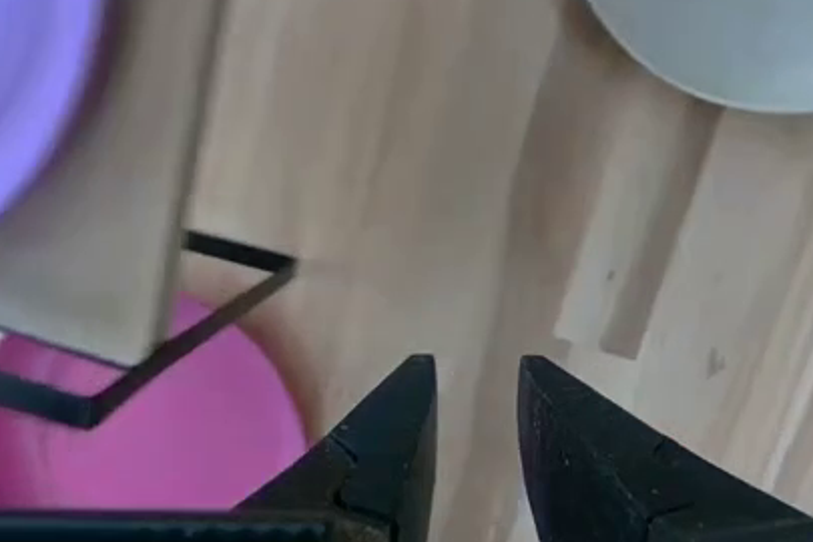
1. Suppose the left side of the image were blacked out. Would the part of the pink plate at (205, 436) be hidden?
Yes.
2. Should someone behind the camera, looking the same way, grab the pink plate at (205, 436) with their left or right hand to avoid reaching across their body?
Left.
